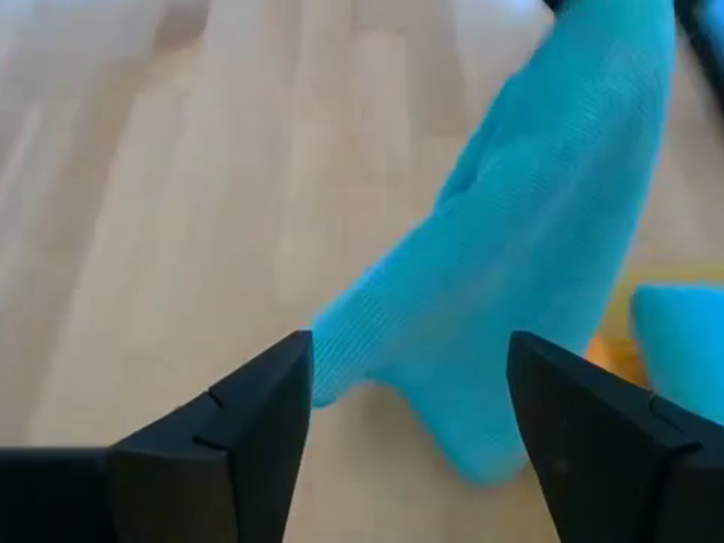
Looking at this photo, what's the depth of point column 199, row 89 (metres)? Leave out the unit. 0.429
Distance between point column 261, row 331 and point column 632, row 513 please
Give it in metres. Leave out the unit. 0.266
Please tell me the depth of point column 177, row 352 as seen from the camera. Give it in metres. Leave out the unit. 0.306
What's the distance to point column 261, row 331 from the camera position (metres)? Leave out the unit. 0.310
